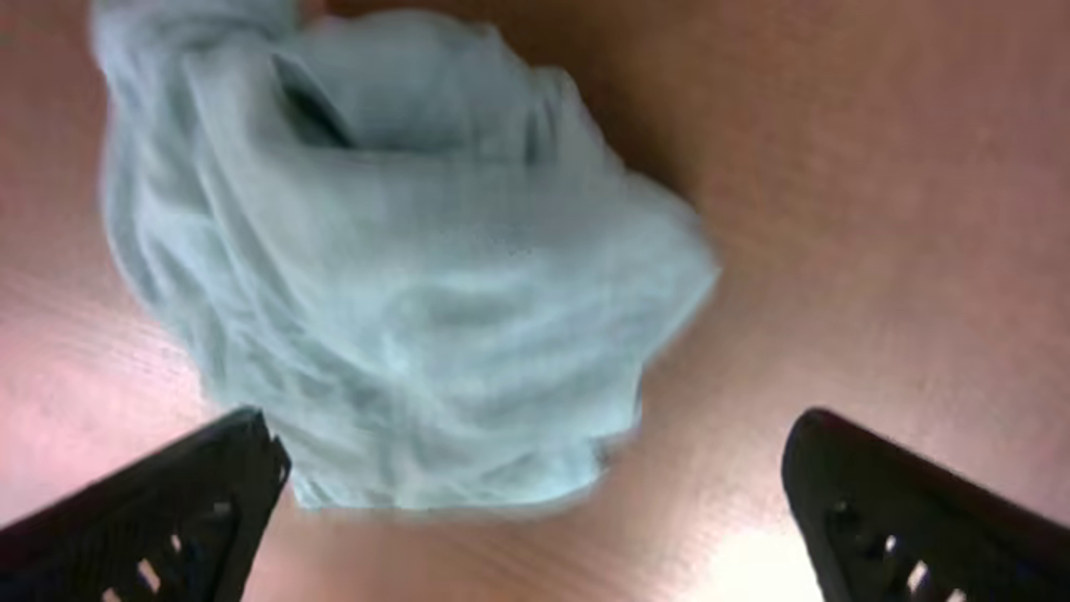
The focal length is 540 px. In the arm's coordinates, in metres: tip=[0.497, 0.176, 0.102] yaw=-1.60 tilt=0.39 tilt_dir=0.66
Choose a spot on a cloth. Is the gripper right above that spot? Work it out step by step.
Cloth: pixel (413, 268)
Spot straight below the gripper: (594, 379)
Gap right in the picture ≈ -0.046 m
Gap up in the picture ≈ 0.036 m
Picture right, in the arm's axes = (cos(yaw), sin(yaw)) = (cos(-1.60), sin(-1.60)) = (-0.029, -1.000)
Picture up, in the arm's axes = (-sin(yaw), cos(yaw)) = (1.000, -0.029)
Move = gap right × picture right + gap up × picture up = -0.046 × (-0.029, -1.000) + 0.036 × (1.000, -0.029) = (0.037, 0.045) m
Target = tip + move = (0.497, 0.176) + (0.037, 0.045) = (0.534, 0.221) m
Distance to move = √(0.037² + 0.045²) = 0.058 m
Lined up (within 0.02 m)? 0.058 ≥ 0.02, so no
